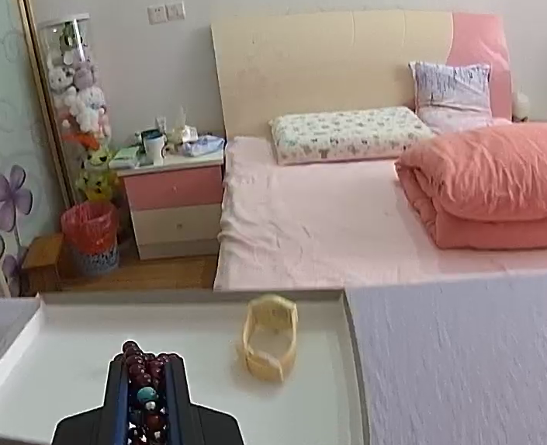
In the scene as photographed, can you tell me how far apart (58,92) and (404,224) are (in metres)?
1.597

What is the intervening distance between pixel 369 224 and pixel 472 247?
310mm

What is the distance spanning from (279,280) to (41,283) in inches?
44.93

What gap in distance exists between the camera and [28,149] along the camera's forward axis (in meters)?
1.953

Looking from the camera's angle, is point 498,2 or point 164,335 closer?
point 164,335

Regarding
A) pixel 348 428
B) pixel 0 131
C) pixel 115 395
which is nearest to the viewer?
pixel 115 395

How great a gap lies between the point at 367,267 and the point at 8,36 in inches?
70.91

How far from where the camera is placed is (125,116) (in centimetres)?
222.4

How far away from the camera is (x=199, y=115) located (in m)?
2.249

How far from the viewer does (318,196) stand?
5.125 feet

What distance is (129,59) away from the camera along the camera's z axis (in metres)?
2.126

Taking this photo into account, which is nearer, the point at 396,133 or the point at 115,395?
the point at 115,395

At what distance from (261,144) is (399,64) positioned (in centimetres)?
78.5

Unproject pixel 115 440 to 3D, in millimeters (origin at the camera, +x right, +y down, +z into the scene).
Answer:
(-29, 42, 82)

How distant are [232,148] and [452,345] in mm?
1747

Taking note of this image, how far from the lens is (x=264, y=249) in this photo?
4.142 ft

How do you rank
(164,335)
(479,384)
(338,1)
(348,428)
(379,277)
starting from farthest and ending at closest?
(338,1)
(379,277)
(164,335)
(479,384)
(348,428)

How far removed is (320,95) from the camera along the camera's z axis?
85.59 inches

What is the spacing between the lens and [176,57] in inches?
84.40

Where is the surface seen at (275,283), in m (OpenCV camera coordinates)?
(0.005, 0.140, 1.105)

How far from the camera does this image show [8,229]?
1.718 metres

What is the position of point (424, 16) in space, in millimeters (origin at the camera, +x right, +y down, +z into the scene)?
(769, -964, 2072)

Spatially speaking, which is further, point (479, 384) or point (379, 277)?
point (379, 277)
